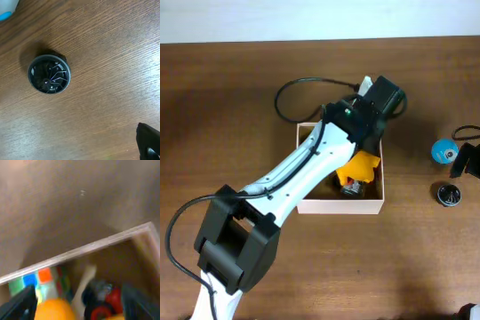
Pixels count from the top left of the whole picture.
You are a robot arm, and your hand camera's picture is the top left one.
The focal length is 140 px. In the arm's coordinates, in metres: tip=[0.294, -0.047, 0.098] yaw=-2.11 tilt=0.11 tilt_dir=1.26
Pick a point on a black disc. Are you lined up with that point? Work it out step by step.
Black disc: pixel (49, 74)
Where the gripper would land: (67, 77)
Error right in the image ≈ -0.020 m
Error up in the image ≈ 0.004 m
Image right, in the arm's axes = (cos(yaw), sin(yaw)) = (cos(-2.11), sin(-2.11)) = (-0.513, -0.858)
Image up, in the arm's axes = (-sin(yaw), cos(yaw)) = (0.858, -0.513)
Move = error right · image right + error up · image up = -0.020 · (-0.513, -0.858) + 0.004 · (0.858, -0.513) = (0.014, 0.015) m
New position = tip + move = (0.294, -0.047) + (0.014, 0.015) = (0.308, -0.032) m
Distance to move = √(0.014² + 0.015²) = 0.021 m
Lined up (within 0.02 m)? 0.021 ≥ 0.02, so no
